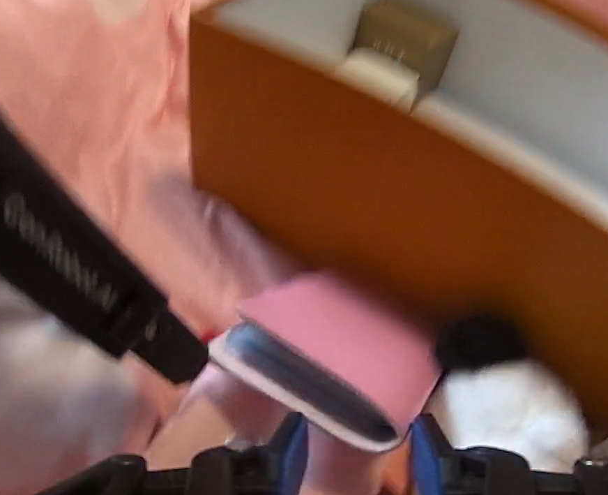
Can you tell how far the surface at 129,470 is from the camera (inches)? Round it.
3
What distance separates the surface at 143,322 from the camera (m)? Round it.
0.13
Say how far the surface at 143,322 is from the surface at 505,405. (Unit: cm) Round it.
13
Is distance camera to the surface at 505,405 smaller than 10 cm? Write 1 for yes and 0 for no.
0
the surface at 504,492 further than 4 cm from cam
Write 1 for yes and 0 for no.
1
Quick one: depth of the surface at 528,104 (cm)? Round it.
36
